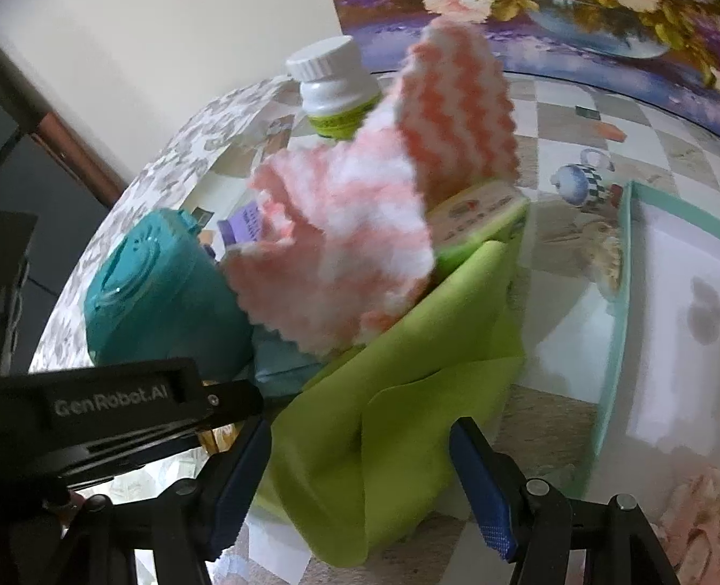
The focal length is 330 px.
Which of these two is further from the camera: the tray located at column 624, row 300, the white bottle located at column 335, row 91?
white bottle
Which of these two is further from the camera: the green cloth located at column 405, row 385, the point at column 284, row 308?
point at column 284, row 308
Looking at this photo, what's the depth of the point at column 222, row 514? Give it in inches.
2.4
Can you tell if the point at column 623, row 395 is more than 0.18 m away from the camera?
no
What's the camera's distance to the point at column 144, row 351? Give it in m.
0.123
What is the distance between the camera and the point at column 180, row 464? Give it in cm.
16.4
